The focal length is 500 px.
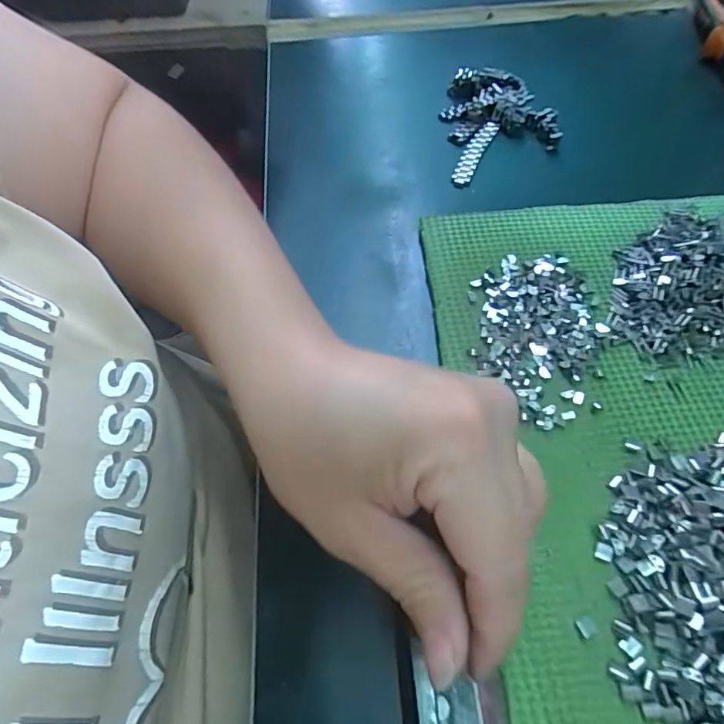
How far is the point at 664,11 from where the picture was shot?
46.4 centimetres

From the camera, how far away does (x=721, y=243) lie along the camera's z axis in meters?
0.268

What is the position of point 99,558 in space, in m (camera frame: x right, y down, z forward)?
(-0.075, 0.056, 0.149)

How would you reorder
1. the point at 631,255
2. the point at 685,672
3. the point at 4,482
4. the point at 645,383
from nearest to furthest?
the point at 4,482, the point at 685,672, the point at 645,383, the point at 631,255

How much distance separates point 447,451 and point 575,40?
50.5cm

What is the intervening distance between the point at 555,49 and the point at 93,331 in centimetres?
48.9

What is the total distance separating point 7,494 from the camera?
0.454 feet

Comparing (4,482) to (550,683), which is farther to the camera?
(550,683)

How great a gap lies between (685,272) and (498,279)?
0.100 metres

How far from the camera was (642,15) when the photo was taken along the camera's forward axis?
471mm

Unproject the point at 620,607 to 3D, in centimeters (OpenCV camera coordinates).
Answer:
(10.1, 9.6, 19.5)

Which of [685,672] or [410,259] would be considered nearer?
[685,672]

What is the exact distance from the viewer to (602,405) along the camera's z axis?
0.242 meters

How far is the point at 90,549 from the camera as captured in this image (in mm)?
148

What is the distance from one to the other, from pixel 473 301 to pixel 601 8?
39.9 centimetres

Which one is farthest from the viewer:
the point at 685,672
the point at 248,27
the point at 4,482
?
the point at 248,27

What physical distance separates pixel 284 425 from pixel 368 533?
42 mm

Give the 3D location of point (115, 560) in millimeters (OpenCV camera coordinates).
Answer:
(-72, 59, 153)

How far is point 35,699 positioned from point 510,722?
0.493 feet

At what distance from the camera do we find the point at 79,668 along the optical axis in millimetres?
141

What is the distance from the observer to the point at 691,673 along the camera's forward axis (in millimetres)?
180

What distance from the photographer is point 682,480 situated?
0.705 feet

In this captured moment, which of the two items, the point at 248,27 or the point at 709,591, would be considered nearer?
the point at 709,591
